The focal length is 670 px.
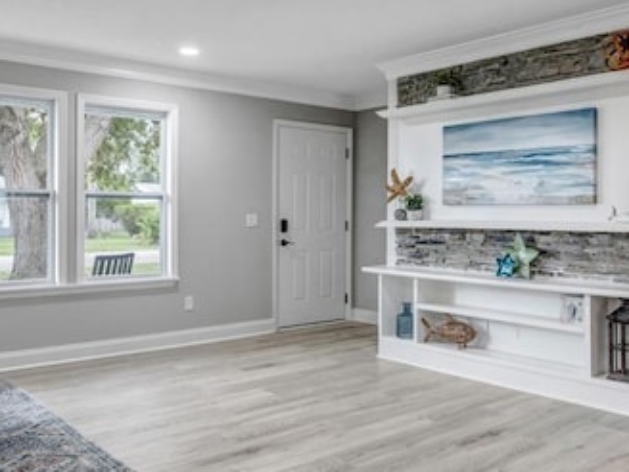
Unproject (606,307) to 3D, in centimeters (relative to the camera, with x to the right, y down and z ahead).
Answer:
(188, 46, 427)

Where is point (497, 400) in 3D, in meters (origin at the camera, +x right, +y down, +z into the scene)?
(1.16, 1.04, 4.25)

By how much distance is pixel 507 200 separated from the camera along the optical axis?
4.82 metres

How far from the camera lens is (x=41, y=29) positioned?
4.67 metres

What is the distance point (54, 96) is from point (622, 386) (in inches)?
181

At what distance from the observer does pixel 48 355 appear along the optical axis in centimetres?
533

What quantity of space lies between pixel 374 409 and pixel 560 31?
9.02ft

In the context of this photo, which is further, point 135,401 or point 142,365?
point 142,365

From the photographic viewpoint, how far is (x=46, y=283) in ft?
17.7

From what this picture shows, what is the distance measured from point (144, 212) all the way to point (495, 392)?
3.35 metres

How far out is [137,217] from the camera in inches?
233

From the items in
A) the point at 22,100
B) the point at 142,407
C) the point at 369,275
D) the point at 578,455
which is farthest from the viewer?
the point at 369,275

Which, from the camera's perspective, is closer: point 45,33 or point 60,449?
point 60,449

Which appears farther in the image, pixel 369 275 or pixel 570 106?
pixel 369 275

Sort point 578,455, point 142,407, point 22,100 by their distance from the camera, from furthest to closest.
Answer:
point 22,100
point 142,407
point 578,455

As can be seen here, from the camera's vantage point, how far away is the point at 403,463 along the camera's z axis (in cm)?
319

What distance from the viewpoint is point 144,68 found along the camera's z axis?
5.74 metres

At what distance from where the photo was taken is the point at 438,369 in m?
5.03

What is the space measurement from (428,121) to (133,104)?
2.53 metres

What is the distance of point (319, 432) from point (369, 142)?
4186 mm

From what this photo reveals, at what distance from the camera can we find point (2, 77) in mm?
5081

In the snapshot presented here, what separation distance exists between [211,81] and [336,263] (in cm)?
239

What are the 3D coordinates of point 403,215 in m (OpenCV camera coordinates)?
(0.75, -0.17, 5.57)
